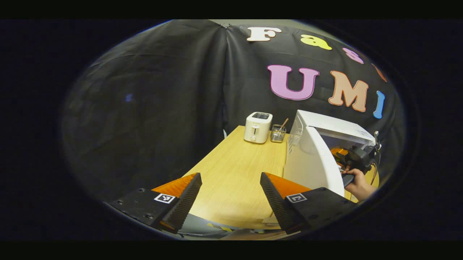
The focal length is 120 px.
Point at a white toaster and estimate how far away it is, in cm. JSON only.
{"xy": [259, 119], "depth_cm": 56.2}
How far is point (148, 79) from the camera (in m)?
0.304
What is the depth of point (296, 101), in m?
0.606
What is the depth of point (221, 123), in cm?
85.1
